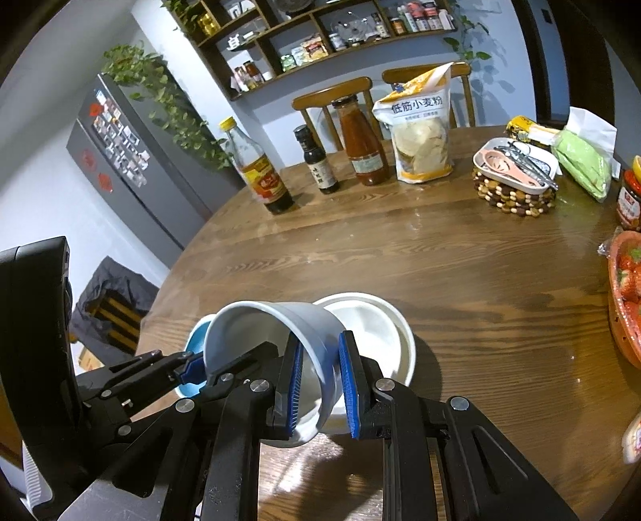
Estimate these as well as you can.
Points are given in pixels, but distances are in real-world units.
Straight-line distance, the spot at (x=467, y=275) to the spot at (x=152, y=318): 0.667 meters.
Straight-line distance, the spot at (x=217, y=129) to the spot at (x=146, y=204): 0.667 meters.
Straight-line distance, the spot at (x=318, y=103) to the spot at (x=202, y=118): 0.741 meters.
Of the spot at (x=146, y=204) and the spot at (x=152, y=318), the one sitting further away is the spot at (x=146, y=204).
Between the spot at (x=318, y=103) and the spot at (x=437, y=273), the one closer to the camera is the spot at (x=437, y=273).
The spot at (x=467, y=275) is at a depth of 0.267 meters.
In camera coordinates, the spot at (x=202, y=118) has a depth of 1.185 meters.
